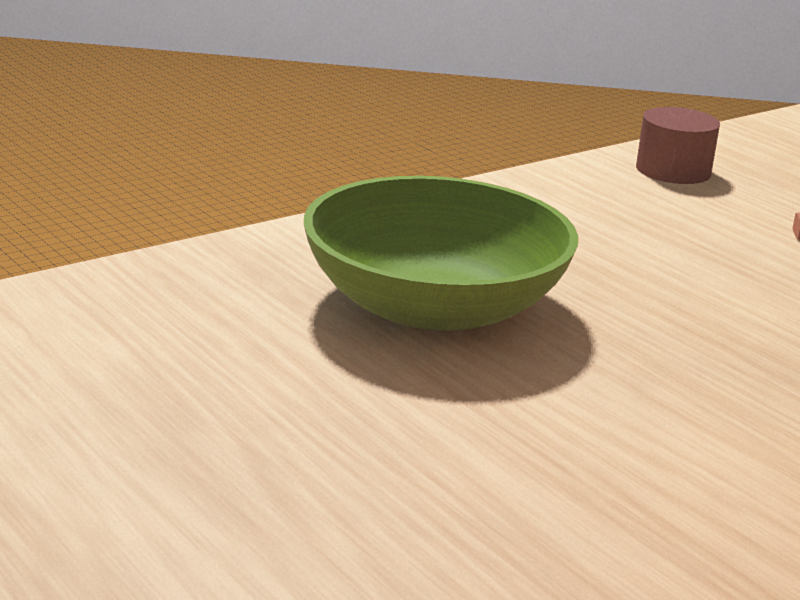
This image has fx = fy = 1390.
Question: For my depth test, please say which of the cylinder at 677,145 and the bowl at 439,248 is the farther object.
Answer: The cylinder

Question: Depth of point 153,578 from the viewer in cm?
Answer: 34.2 cm

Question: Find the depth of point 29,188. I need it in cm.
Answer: 258.7 cm

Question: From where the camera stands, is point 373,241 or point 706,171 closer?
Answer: Point 373,241

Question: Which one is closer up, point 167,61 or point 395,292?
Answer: Point 395,292

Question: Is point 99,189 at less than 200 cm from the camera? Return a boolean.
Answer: False

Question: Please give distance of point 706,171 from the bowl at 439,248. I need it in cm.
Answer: 16.4 cm

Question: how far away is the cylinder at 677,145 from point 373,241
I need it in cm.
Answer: 17.1 cm

